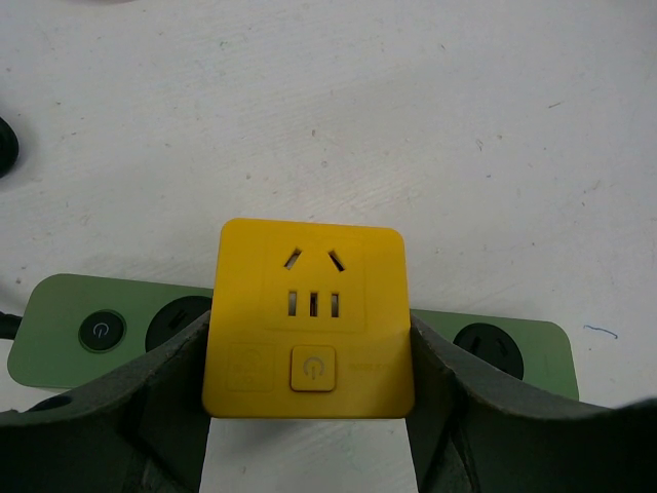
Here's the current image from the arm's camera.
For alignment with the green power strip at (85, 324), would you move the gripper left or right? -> left
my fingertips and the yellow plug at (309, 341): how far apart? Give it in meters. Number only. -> 0.038
